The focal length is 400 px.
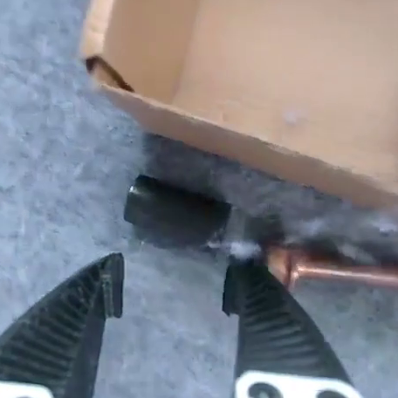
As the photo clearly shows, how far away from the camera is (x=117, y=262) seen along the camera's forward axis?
113 millimetres

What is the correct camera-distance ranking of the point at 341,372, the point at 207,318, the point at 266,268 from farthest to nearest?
the point at 207,318
the point at 266,268
the point at 341,372

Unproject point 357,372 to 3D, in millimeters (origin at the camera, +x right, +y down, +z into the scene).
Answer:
(52, 58, 140)

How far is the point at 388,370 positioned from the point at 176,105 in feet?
0.38

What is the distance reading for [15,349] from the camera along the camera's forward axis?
0.08 meters

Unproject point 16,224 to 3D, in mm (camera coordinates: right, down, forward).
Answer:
(-74, 11, 157)

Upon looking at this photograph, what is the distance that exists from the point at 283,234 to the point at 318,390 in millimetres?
68

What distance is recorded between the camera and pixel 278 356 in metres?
0.09

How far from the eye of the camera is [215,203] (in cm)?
14.3

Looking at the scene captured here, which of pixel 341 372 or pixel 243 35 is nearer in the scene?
pixel 341 372

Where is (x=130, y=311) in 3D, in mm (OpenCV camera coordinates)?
(-26, 43, 150)

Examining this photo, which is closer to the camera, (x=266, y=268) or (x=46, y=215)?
(x=266, y=268)

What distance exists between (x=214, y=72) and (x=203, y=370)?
10.9 cm

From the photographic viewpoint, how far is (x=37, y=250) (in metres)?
0.15

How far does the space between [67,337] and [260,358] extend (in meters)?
0.04

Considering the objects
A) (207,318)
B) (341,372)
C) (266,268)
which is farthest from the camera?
(207,318)

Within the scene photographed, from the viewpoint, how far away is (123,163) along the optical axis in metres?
0.15

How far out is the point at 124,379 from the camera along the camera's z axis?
0.15m

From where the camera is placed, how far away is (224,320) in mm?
146

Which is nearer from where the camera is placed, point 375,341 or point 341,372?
point 341,372

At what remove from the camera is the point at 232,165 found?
0.476 ft

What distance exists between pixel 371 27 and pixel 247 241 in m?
0.09

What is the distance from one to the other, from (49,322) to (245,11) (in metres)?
0.12
